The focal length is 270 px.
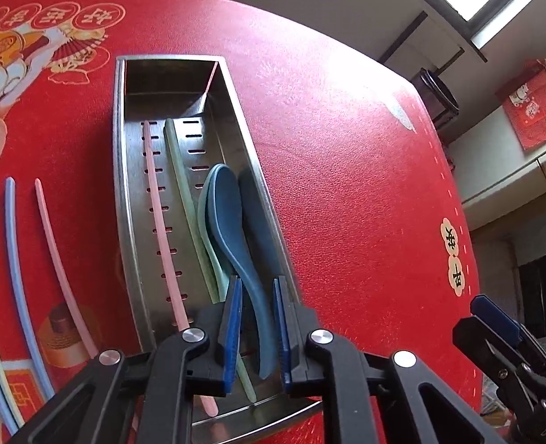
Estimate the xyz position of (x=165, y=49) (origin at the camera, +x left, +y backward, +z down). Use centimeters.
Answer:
(11.7, -24.3, -19.1)

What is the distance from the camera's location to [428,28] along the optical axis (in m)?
0.912

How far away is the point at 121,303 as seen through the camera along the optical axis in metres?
0.149

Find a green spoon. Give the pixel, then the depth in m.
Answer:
(207, 220), 0.169 m

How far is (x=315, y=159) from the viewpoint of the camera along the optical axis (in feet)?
0.875

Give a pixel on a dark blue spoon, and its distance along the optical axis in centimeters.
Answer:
[233,238], 17.8 centimeters

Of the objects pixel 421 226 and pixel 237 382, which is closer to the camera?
pixel 237 382

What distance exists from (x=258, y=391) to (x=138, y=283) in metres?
0.111

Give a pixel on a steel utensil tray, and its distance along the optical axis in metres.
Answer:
(124, 202), 0.135 metres

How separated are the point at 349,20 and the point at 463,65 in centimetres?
73.6

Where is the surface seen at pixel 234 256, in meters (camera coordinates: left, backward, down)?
(0.024, -0.170, 0.022)

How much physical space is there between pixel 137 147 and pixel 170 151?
27mm

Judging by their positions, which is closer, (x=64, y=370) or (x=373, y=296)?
(x=64, y=370)

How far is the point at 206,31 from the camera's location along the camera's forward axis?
28.2 cm

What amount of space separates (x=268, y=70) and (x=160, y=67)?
0.478 feet

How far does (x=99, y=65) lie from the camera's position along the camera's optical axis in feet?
0.658

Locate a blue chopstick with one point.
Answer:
(18, 274)

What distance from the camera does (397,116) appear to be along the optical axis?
393 millimetres

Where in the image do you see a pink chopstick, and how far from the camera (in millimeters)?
(159, 225), 175 millimeters

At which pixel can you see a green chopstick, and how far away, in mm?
(187, 202), 191 mm

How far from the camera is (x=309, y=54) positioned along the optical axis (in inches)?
13.84

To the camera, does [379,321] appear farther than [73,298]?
Yes

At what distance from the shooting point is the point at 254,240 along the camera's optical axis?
7.44 inches
